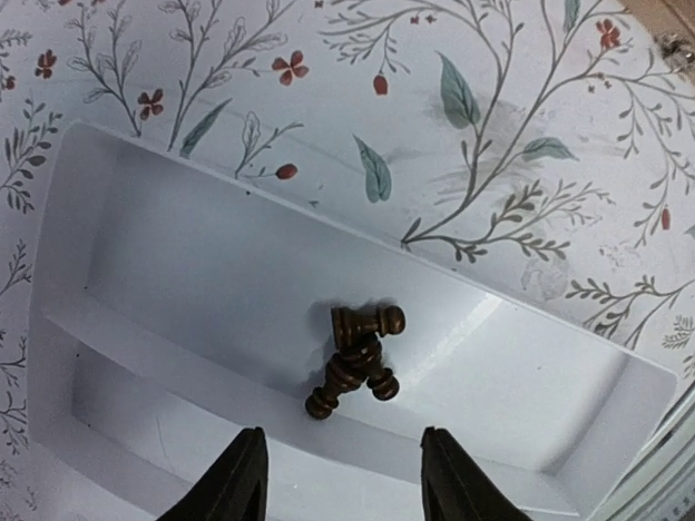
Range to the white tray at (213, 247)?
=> Roughly 5.7 in.
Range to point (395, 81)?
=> Roughly 5.3 in.
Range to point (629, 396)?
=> Roughly 5.4 in.
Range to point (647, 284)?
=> Roughly 5.7 in.
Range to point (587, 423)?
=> Roughly 6.1 in.
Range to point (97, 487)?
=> Roughly 6.9 in.
